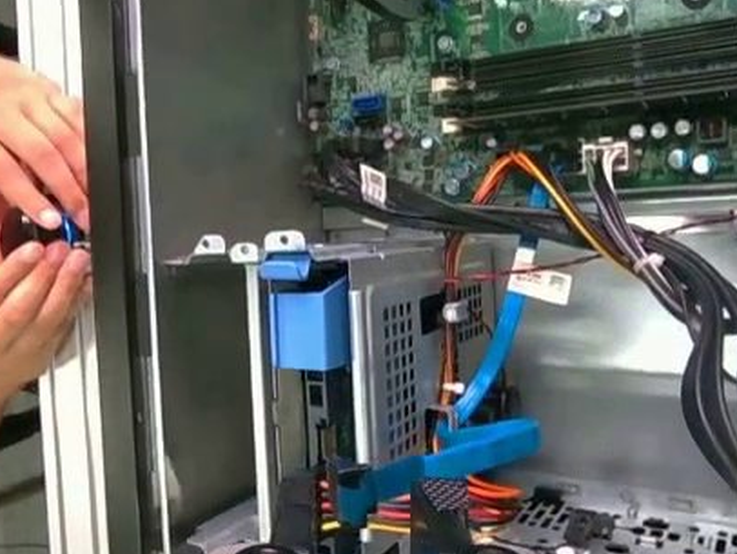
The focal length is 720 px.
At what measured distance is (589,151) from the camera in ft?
1.03

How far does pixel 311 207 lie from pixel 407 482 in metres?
0.25

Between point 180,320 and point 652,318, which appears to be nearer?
point 180,320

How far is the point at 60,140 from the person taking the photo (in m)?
0.49

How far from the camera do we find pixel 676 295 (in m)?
0.27

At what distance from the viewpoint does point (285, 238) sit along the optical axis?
0.25 m

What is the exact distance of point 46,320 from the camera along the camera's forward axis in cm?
49.5

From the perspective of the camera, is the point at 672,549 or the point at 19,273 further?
the point at 19,273

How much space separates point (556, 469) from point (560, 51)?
205mm

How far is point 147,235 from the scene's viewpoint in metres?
0.27

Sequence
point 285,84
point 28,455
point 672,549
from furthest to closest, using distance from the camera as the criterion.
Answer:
point 28,455 > point 285,84 > point 672,549

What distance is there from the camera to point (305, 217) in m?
0.40

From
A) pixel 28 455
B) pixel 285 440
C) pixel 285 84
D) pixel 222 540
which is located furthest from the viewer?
pixel 28 455

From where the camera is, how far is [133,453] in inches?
10.72

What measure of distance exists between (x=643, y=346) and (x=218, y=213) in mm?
207

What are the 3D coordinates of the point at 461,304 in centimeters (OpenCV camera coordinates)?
(4.0, 1.1, 31.4)

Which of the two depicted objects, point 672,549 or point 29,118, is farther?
point 29,118

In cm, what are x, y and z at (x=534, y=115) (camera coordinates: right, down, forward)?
(7.2, -7.1, 31.7)

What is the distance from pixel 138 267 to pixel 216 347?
0.234 feet

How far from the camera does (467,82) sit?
351mm

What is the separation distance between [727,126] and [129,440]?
0.27 meters

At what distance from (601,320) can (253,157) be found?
0.19 m

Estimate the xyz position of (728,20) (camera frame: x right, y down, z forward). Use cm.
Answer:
(14.7, -10.5, 29.6)
